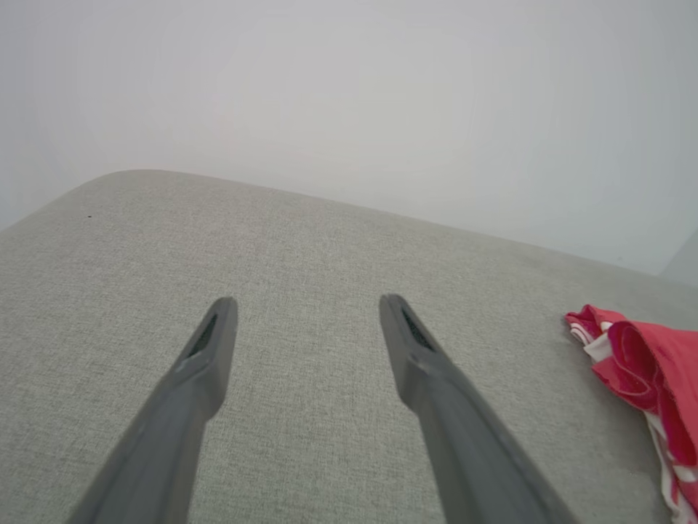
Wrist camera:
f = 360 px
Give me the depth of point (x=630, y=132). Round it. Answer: 63 centimeters
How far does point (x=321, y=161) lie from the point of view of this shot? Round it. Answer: 64 centimeters
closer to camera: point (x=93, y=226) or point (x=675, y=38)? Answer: Point (x=93, y=226)
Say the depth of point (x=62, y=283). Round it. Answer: 25 centimeters
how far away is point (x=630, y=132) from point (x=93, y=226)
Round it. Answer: 81 centimeters
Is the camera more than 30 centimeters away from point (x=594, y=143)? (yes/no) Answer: Yes
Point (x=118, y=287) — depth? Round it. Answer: 26 centimeters
